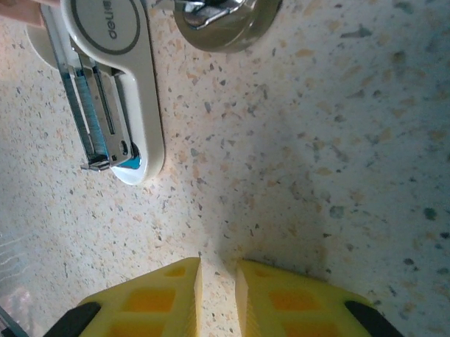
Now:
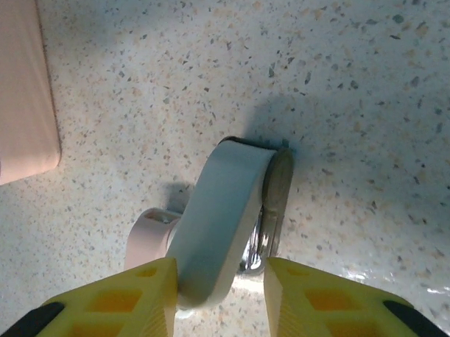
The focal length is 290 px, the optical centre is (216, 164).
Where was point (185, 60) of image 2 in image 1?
out of view
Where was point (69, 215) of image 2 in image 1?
[20, 99]
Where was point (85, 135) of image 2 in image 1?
out of view
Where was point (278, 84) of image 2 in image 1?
out of view
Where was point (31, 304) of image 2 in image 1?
[19, 235]
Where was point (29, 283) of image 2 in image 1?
[13, 211]
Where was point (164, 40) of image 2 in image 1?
out of view
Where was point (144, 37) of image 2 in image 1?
out of view
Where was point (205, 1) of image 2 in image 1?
out of view
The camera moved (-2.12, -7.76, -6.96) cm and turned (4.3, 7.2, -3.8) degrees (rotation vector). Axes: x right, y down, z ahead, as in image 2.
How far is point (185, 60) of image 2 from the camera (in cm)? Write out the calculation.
Same point in image 1: out of view, so can't triangulate
Estimated depth ~ 14.8 cm
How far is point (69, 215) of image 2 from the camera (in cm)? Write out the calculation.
Same point in image 1: (20, 99)
Lens distortion: small
Corrected for the turn = (20, 99) rotated by (-4.3, -7.2, 3.8) degrees = (-30, 101)
Disparity in y = 101 - 215 = -114 px
Pixels from centre = 101 - 164 = -63 px
Depth = (focal length * move down - pixels from centre * move ahead) / disparity = (290 * (-7.76) - (-63) * (-6.96)) / (-114) = (-2250.4 - 438.48) / (-114) = -2688.88 / (-114) = 23.6 cm
